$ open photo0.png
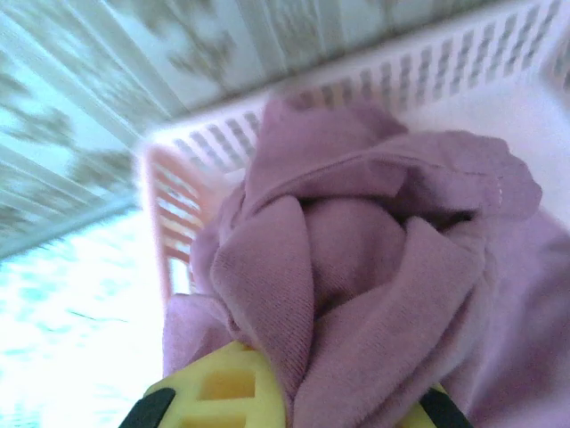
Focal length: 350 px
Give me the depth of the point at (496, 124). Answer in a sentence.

The point at (496, 124) appears at a camera distance of 28.0 cm.

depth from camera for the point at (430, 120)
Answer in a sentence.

Relative to the camera, the point at (430, 120) sits at a depth of 29.3 cm.

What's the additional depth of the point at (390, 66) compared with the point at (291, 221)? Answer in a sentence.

Compared with the point at (291, 221), the point at (390, 66) is farther from the lens by 15.6 cm.

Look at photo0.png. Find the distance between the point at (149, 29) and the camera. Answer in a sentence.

Along the camera's viewing axis, the point at (149, 29) is 22.3 cm out.

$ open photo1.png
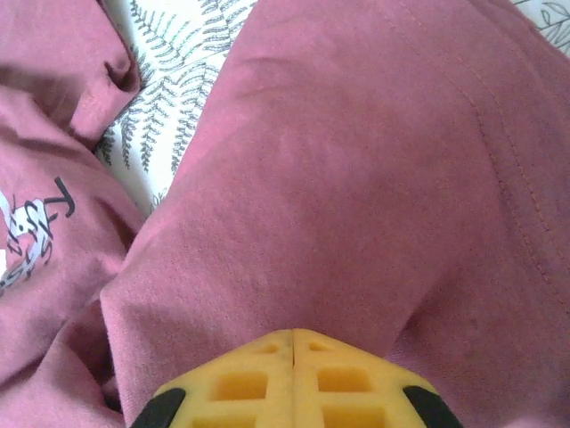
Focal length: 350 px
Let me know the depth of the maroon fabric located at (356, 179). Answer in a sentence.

The estimated depth of the maroon fabric located at (356, 179) from the camera is 10.5 cm.

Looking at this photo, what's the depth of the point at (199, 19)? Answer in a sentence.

In this image, the depth of the point at (199, 19) is roughly 16.0 cm.

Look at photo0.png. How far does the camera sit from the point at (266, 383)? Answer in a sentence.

The point at (266, 383) has a depth from the camera of 6.5 cm.

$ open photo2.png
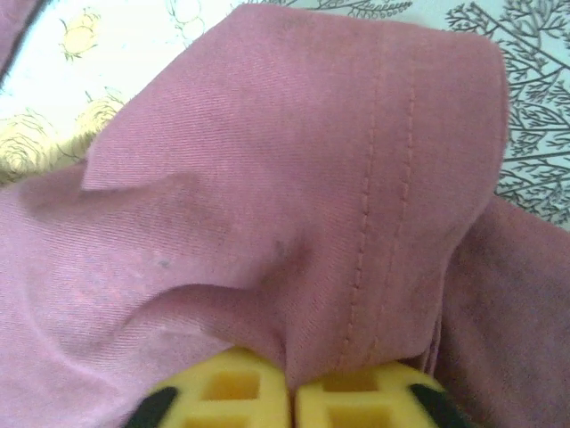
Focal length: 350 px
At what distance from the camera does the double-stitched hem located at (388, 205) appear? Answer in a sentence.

From the lens, the double-stitched hem located at (388, 205) is about 6.8 cm away.

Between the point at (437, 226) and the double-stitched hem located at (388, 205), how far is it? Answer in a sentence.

The distance from the double-stitched hem located at (388, 205) to the point at (437, 226) is 1.1 cm.

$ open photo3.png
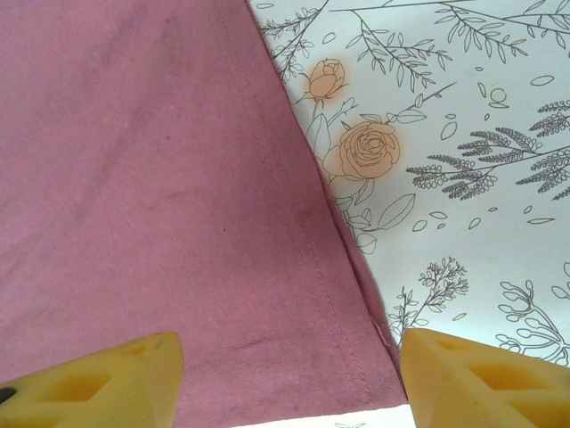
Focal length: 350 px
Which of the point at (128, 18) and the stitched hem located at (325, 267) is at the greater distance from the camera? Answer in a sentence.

Comparing how far the point at (128, 18) and the stitched hem located at (325, 267) are from the camera, the farther is the point at (128, 18).

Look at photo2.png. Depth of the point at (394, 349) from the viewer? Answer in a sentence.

The image puts the point at (394, 349) at a depth of 7.1 cm.

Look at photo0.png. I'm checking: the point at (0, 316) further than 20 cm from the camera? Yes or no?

Yes.

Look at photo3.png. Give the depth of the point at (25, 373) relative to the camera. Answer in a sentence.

The distance between the lens and the point at (25, 373) is 20.0 cm.

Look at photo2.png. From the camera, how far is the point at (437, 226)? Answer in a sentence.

From the lens, the point at (437, 226) is about 7.0 cm away.

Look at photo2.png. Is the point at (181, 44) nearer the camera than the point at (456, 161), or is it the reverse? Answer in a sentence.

Of the two, the point at (181, 44) and the point at (456, 161), the one nearest the camera is the point at (456, 161).

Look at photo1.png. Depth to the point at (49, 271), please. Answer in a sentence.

From where the picture was taken, the point at (49, 271) is about 13.8 cm away.

